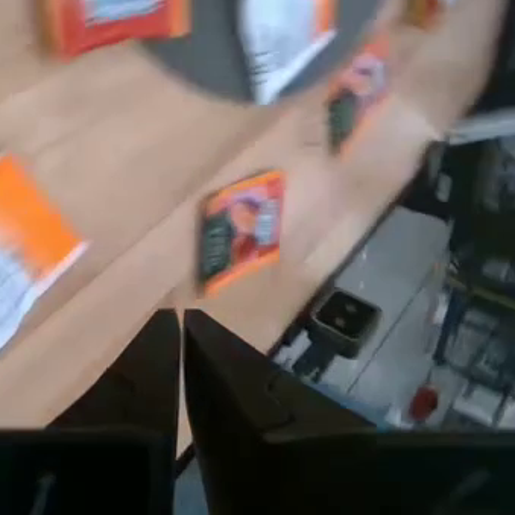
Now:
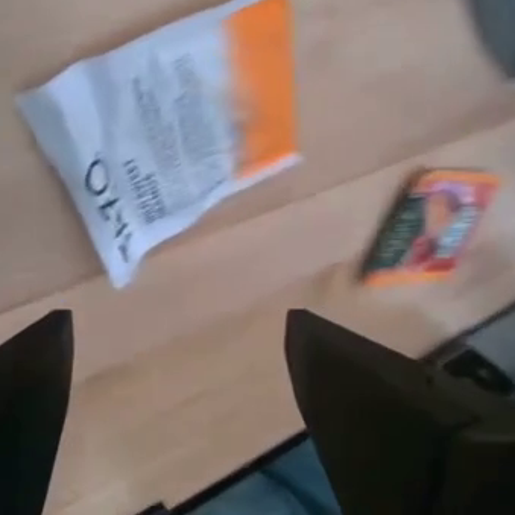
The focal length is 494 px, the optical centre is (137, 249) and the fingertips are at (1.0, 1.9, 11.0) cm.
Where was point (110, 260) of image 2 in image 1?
out of view
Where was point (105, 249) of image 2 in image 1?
out of view
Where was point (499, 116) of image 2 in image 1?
[260, 127]
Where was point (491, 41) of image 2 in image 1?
[216, 91]
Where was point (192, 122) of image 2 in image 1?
out of view
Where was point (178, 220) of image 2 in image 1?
[1, 333]
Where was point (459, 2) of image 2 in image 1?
[172, 80]
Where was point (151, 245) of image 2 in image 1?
out of view
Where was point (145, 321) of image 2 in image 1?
[13, 409]
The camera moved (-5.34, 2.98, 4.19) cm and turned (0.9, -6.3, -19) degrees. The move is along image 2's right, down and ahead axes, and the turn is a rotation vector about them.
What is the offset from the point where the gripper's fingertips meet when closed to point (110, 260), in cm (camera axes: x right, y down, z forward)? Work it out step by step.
Match in image 1: out of view, so can't triangulate
Estimated depth ≈ 14.5 cm
Right of the camera = (x − centre x) × depth ÷ focal length = (110 − 137) × 14.5 ÷ 494 = -0.8 cm
Down from the camera = (y − centre y) × depth ÷ focal length = (260 − 249) × 14.5 ÷ 494 = 0.3 cm
Offset = (right, down, depth) − fingertips = (-0.8, 0.3, 14.5) − (1.0, 1.9, 11.0) = (-1.8, -1.6, 3.5) cm
Between the fingers? no
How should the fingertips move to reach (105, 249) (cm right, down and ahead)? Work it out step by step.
Match in image 1: out of view, so can't triangulate
Estimated depth ≈ 14.3 cm
Right of the camera = (x − centre x) × depth ÷ focal length = (105 − 137) × 14.3 ÷ 494 = -0.9 cm
Down from the camera = (y − centre y) × depth ÷ focal length = (249 − 249) × 14.3 ÷ 494 = 0.0 cm
Offset = (right, down, depth) − fingertips = (-0.9, 0.0, 14.3) − (1.0, 1.9, 11.0) = (-1.9, -1.9, 3.3) cm
Between the fingers? no
